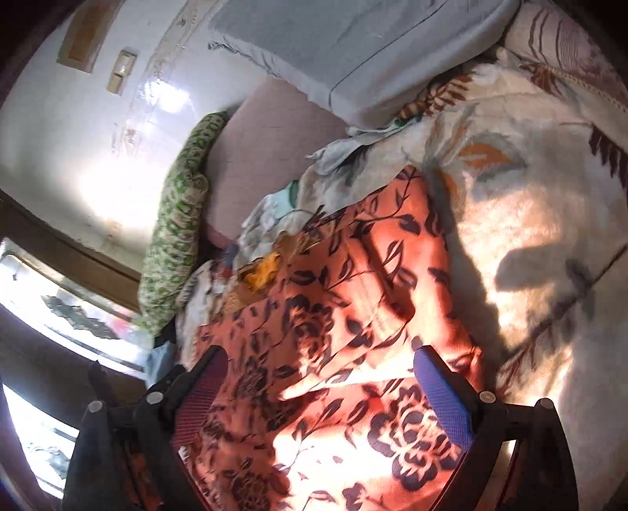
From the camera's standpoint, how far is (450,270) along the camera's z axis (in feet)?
0.518

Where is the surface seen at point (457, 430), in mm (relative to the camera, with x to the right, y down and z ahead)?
(48, 53, 61)

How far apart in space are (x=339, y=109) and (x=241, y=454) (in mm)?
425

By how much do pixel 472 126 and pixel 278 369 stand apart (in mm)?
315

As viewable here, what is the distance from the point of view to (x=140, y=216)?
904 mm

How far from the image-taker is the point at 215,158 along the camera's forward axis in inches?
18.63

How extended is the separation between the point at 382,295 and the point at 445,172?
131 mm

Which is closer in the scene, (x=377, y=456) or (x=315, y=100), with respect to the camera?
(x=377, y=456)

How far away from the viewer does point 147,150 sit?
638 mm

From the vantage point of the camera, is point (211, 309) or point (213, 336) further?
point (211, 309)

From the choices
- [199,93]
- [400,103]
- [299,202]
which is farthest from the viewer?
[199,93]

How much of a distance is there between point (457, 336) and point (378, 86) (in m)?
0.246

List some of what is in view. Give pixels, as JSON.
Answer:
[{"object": "grey pillow", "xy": [353, 51]}, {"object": "window", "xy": [47, 283]}]

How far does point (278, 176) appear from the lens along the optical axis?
1.380ft

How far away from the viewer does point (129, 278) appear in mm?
1080

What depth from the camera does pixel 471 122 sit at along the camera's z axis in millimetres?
165

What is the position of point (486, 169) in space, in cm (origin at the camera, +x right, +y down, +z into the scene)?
(13.9, -8.9, 14.9)

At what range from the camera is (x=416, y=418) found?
12.1 centimetres
